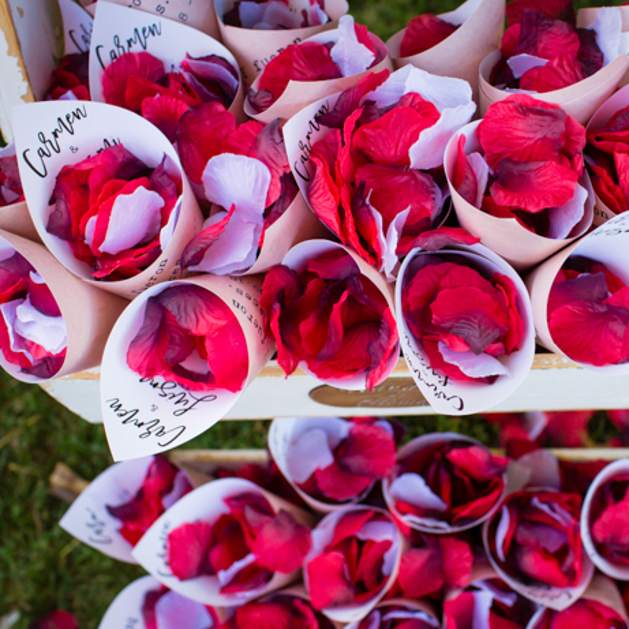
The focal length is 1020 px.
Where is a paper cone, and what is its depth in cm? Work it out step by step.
Pixel: (81, 142)
Opposite edges: (30, 103), (179, 273)
Span in pixels = √((179 - 30)² + (273 - 103)²) = 226 px
Real span ≈ 10.0 cm
Depth = focal length × real span / span in pixels = 1020 × 10.0 / 226 = 45.1 cm
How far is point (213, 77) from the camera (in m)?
0.51
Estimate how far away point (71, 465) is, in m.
0.83
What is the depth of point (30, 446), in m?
0.84
